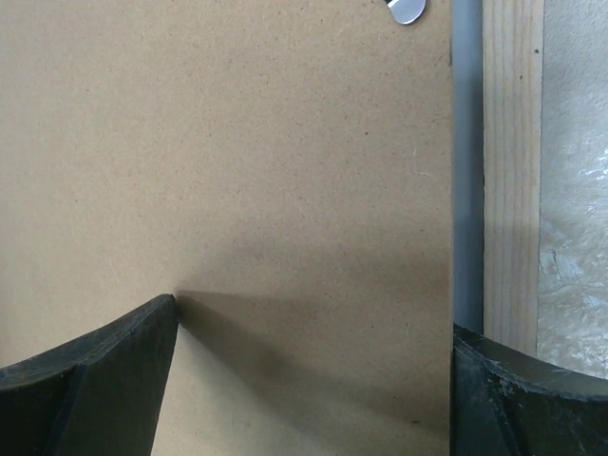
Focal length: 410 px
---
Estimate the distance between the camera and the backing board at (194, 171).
13.8 centimetres

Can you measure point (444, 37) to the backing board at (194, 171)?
8.5 centimetres

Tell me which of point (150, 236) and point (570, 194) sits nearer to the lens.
Point (570, 194)

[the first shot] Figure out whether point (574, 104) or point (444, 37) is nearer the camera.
Point (444, 37)

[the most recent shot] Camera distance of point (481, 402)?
8.3 centimetres

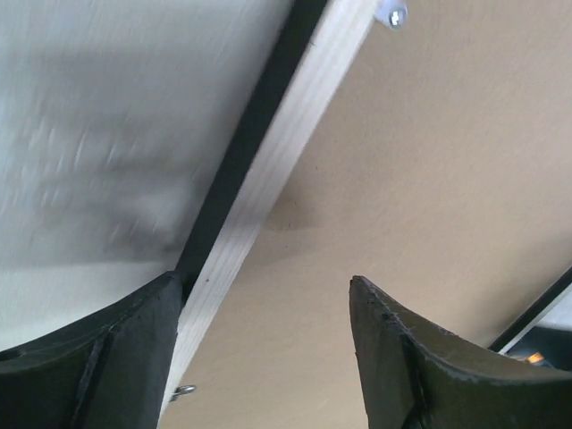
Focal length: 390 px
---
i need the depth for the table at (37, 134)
10.6 centimetres

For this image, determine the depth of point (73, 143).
11.1 centimetres

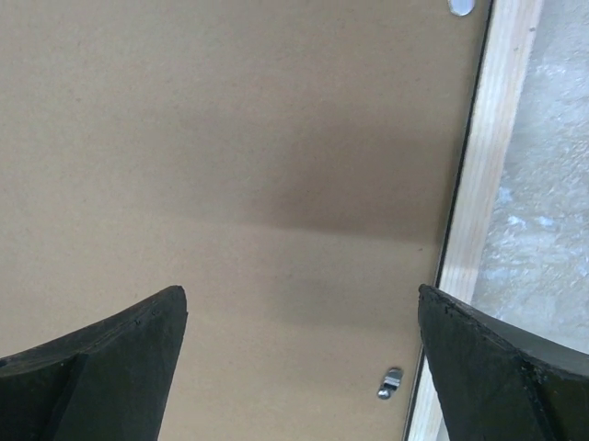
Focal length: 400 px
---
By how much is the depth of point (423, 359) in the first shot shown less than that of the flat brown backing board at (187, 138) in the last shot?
7.2 centimetres

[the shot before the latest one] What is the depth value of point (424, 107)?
15.5 centimetres

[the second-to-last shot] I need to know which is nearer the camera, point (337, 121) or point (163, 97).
Point (163, 97)

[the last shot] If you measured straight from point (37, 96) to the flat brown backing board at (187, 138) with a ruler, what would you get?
7.3 centimetres

